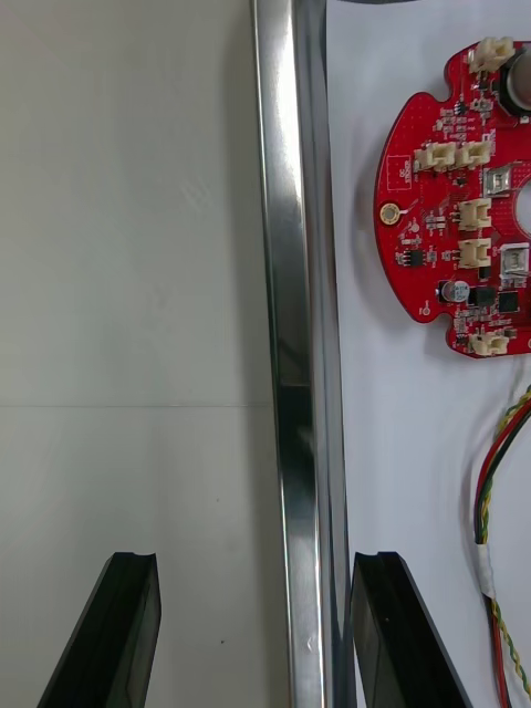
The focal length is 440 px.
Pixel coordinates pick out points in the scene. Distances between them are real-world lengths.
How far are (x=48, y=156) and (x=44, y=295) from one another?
4.5cm

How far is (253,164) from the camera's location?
139 millimetres

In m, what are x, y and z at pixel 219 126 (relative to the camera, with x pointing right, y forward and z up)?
(-0.012, 0.137, 0.072)

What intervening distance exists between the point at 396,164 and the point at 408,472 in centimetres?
10.1

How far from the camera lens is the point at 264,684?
0.569ft

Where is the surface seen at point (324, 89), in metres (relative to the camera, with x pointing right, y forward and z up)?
(0.021, 0.130, 0.080)

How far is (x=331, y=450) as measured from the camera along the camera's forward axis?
0.143m

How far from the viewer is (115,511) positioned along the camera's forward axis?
6.34 inches

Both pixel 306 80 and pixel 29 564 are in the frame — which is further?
pixel 29 564

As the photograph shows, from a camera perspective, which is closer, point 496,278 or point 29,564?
point 496,278

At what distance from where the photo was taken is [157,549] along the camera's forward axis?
0.536 ft

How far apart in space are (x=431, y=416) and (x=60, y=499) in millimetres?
137

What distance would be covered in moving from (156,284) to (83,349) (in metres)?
0.034

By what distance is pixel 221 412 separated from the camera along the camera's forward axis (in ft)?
0.504

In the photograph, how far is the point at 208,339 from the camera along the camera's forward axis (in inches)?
5.88

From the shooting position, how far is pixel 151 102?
0.136m

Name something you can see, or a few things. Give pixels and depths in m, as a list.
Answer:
- metal tray (289,332): 0.125 m
- circuit board (460,210): 0.126 m
- bare table (121,277): 0.146 m
